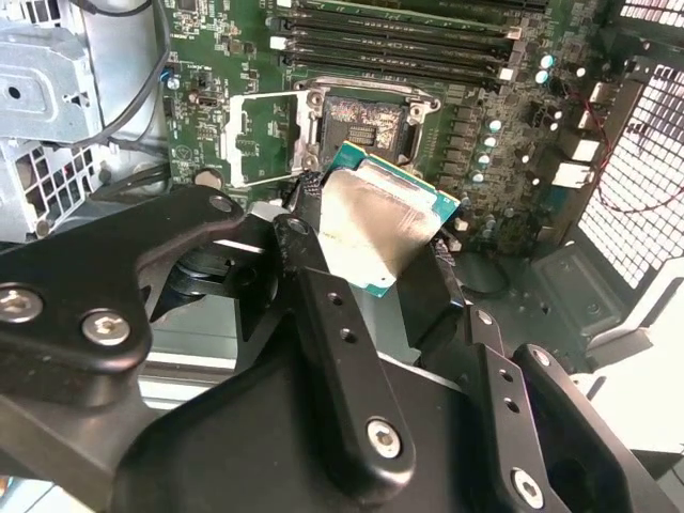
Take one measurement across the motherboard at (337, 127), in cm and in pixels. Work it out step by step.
Actual size ≈ 29.8 cm
Endpoints: (168, 127), (590, 127)
Size in the image = 590 - 168 = 422 px
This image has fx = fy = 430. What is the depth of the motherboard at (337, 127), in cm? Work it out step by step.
Distance from the camera = focal length × actual size / size in the image = 430 × 29.8 / 422 = 30.4 cm
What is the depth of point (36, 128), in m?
0.23
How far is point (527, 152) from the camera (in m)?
0.31
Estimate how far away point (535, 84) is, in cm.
28.8
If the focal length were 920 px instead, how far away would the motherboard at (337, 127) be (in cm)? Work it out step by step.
Distance from the camera = focal length × actual size / size in the image = 920 × 29.8 / 422 = 65.0 cm
